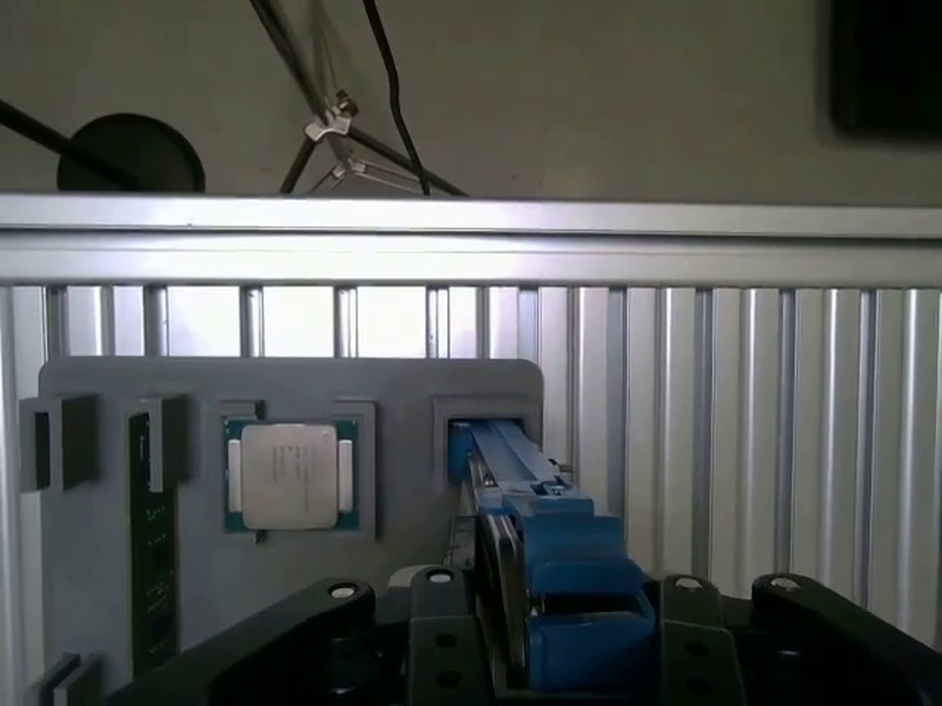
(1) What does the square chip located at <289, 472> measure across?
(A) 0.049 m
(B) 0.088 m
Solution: (A)
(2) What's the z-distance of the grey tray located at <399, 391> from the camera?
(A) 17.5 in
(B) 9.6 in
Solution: (B)
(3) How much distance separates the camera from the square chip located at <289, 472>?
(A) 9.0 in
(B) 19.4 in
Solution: (A)
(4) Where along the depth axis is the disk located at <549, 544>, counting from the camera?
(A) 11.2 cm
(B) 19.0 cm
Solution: (A)
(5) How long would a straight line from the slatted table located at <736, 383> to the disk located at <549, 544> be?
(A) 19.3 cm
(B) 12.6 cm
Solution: (A)
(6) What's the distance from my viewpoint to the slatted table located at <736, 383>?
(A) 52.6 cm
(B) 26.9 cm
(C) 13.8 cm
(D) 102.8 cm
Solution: (B)
